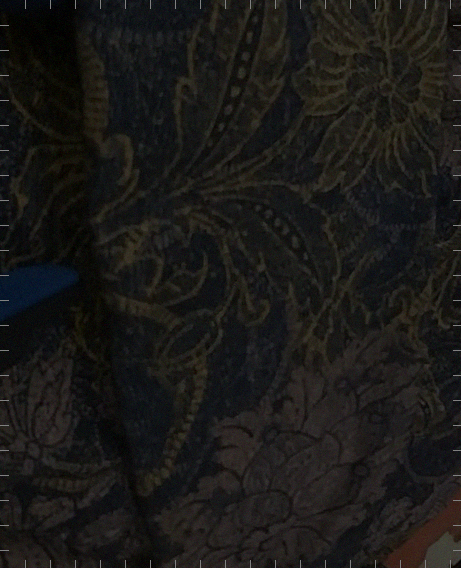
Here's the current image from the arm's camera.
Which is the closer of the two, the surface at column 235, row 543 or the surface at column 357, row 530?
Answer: the surface at column 235, row 543
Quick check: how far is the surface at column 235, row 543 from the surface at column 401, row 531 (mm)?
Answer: approx. 160 millimetres
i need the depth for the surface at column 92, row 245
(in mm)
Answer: approx. 113 millimetres
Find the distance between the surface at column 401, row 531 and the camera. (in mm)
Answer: approx. 296 millimetres
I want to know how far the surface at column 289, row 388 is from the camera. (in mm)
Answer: approx. 179 millimetres
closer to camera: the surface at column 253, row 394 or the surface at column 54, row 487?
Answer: the surface at column 54, row 487
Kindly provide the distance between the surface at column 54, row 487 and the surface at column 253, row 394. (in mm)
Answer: approx. 68 millimetres
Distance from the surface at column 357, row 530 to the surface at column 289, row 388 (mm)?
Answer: approx. 126 millimetres
